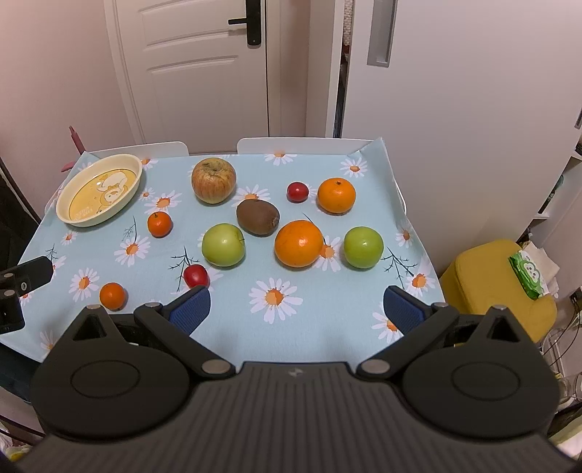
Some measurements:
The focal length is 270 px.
Between the green apple at (223,242) and the kiwi, the one that lies farther from the camera is the kiwi.
From the image, the width of the kiwi is estimated at 6.3 centimetres.
distance from the large blotchy apple at (213,174) to the green apple at (223,242) is roughly 12.2 centimetres
The large blotchy apple at (213,174) has a depth from the camera of 38.5 centimetres.
